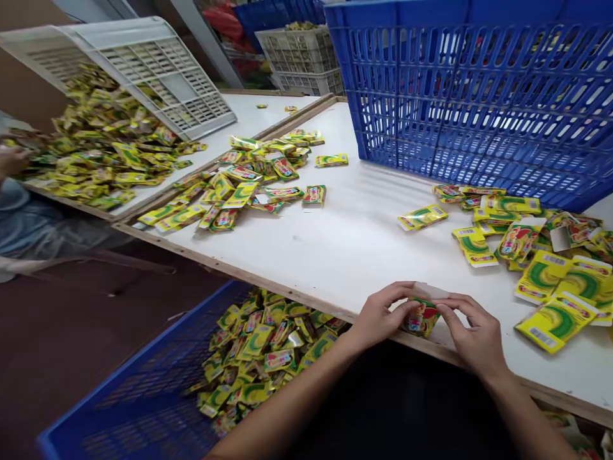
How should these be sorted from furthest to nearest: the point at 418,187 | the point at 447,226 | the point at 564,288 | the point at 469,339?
the point at 418,187, the point at 447,226, the point at 564,288, the point at 469,339

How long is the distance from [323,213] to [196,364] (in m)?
0.950

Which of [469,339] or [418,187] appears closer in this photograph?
[469,339]

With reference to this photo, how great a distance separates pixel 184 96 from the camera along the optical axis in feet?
3.090

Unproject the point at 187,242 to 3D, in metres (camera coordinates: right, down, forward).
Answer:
(-0.290, 0.044, 0.661)

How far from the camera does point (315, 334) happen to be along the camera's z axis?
0.627 m

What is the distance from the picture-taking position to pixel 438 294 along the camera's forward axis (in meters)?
0.273

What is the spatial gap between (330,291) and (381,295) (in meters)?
0.151

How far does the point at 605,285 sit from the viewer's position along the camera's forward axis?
0.204 meters

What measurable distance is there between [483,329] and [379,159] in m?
0.621

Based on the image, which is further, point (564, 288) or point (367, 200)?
point (367, 200)

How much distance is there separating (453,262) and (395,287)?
185 millimetres

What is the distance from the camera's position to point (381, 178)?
578 millimetres

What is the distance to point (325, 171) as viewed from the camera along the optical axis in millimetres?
681

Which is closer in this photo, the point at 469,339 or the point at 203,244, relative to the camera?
the point at 469,339

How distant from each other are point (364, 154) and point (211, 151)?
2.317 ft

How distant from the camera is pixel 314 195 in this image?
593 mm

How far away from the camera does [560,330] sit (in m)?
0.212

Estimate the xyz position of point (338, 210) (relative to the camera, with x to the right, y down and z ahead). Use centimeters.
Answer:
(8.9, -7.4, 56.6)

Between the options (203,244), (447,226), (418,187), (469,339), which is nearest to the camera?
(469,339)

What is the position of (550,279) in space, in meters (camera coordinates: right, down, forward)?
(0.424, 0.120, 0.247)

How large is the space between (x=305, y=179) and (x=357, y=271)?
0.432m

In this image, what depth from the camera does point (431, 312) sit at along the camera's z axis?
268 millimetres
